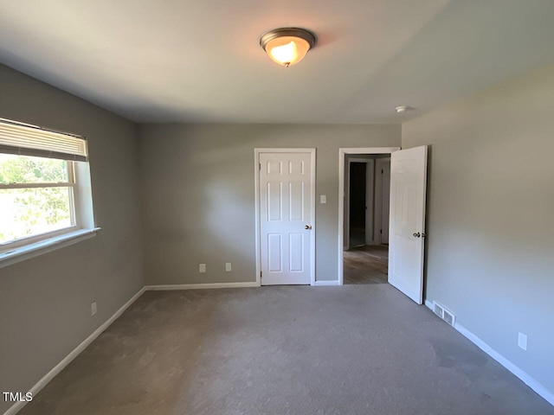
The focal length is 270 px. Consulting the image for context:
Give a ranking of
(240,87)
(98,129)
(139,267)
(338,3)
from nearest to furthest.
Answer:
(338,3), (240,87), (98,129), (139,267)

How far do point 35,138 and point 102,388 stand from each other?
198cm

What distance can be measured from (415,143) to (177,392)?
12.3ft

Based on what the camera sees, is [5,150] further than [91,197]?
No

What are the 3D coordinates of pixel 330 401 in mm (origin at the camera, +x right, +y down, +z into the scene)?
(377, 1375, 1918)

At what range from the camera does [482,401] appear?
1.91 meters

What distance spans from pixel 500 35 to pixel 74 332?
3846mm

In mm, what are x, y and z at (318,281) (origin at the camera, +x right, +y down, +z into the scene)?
(620, 1116, 4086)

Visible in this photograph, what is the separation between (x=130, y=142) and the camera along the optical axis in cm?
355

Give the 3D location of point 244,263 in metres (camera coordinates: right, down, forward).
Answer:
(-0.48, 0.83, 4.02)

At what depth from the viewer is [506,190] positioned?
2.25 metres

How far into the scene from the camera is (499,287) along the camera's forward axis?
2.33m

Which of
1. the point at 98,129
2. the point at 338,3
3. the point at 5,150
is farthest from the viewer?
the point at 98,129

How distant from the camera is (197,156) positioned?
12.6 feet

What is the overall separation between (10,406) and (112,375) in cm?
59

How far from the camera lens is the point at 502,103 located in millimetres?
2283

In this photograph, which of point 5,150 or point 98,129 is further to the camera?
point 98,129

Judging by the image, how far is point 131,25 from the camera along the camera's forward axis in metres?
1.41

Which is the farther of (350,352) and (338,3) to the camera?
(350,352)

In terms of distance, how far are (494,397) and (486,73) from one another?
2.41 metres

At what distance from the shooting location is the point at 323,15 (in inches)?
52.9

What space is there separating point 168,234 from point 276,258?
1608mm

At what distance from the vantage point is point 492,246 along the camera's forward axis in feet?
7.90
